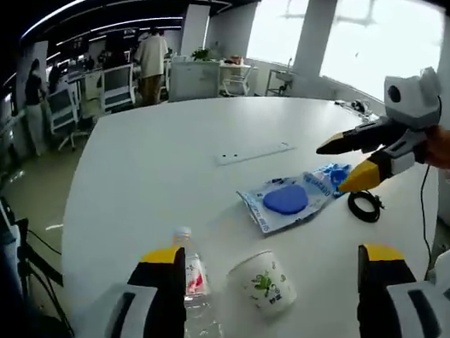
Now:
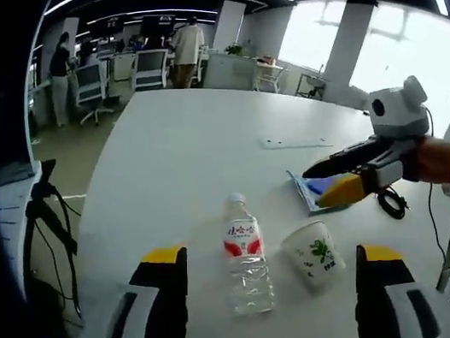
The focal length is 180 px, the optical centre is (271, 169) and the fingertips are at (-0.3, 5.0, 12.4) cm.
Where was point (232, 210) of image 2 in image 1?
[179, 244]
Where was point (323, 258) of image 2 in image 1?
[267, 293]
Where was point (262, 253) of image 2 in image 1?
[205, 290]
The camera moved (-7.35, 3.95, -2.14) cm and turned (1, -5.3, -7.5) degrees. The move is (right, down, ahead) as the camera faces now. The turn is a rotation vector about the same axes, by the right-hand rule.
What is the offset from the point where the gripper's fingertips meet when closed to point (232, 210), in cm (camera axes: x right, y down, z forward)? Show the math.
Match in image 1: (179, 244)
Lens distortion: too large to triangulate
Depth by eye ≈ 24.9 cm
Right of the camera ≈ -5.6 cm
Down from the camera ≈ 5.9 cm
From the fingertips = (right, down, depth) − fingertips = (-5.6, 5.9, 24.9) − (-0.3, 5.0, 12.4) = (-5.3, 0.9, 12.5) cm
Is that point where the fingertips would close? no
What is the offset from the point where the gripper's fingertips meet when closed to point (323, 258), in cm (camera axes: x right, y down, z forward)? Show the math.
Match in image 1: (267, 293)
Lens distortion: too large to triangulate
Depth by eye ≈ 20.3 cm
Right of the camera ≈ 6.6 cm
Down from the camera ≈ 11.4 cm
From the fingertips = (right, down, depth) − fingertips = (6.6, 11.4, 20.3) − (-0.3, 5.0, 12.4) = (6.9, 6.4, 7.9) cm
Is that point where the fingertips would close? no
